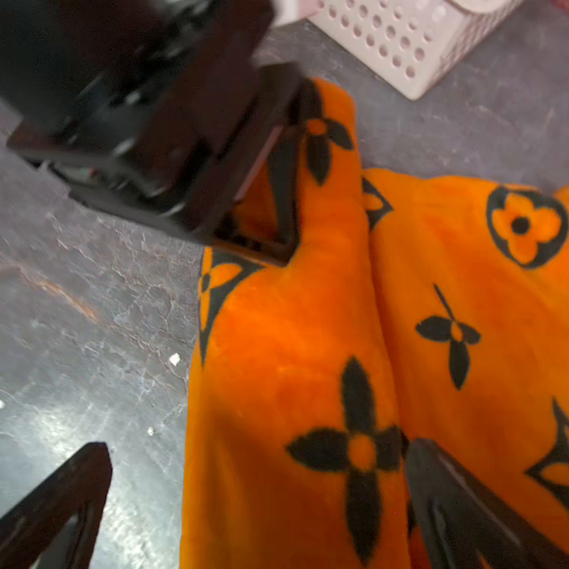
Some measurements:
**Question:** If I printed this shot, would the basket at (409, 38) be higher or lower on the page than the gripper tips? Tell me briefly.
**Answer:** In the shot, the basket at (409, 38) appears higher than the gripper tips.

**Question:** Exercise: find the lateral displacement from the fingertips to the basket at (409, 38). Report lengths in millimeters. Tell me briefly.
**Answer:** 119 millimetres right, approximately.

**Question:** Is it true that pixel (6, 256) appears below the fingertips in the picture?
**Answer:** No.

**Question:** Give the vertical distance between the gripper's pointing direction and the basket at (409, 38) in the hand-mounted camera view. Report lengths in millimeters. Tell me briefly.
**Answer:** Jog 135 millimetres up.

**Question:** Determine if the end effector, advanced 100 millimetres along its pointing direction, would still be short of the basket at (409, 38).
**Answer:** Yes.

